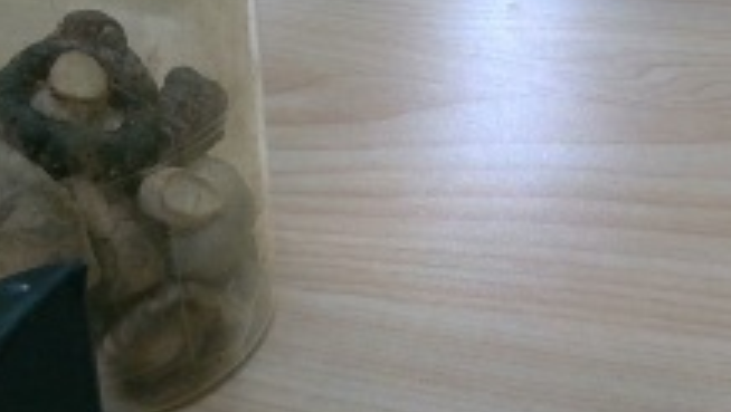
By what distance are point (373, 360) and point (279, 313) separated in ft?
0.075

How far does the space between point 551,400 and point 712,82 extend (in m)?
0.134

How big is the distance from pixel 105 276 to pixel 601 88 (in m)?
0.163

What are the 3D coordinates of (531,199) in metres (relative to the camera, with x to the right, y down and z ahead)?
(0.042, -0.002, 0.184)

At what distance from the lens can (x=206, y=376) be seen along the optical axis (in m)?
0.136

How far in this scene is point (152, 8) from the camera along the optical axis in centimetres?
9.4

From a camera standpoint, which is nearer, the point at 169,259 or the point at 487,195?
the point at 169,259

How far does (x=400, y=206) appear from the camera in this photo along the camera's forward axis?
181 mm

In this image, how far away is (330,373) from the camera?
144 millimetres

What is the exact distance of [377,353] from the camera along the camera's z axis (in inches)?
5.83

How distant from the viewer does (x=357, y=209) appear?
17.9cm

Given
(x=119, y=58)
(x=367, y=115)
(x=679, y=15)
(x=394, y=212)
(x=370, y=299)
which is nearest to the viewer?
(x=119, y=58)

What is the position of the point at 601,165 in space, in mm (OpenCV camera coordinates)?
(63, -11, 195)

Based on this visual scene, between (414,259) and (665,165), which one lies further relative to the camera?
(665,165)

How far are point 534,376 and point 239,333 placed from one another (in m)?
0.059

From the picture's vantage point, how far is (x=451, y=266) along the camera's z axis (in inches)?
6.55

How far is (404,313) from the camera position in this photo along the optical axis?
156mm

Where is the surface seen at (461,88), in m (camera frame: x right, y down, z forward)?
(0.028, -0.035, 0.219)

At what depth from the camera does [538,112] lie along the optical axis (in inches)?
8.32

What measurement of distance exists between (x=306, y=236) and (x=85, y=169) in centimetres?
7.7

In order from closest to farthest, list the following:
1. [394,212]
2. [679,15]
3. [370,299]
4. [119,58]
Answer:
[119,58]
[370,299]
[394,212]
[679,15]

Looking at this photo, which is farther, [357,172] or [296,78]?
[296,78]

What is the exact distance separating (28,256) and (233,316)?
0.041m
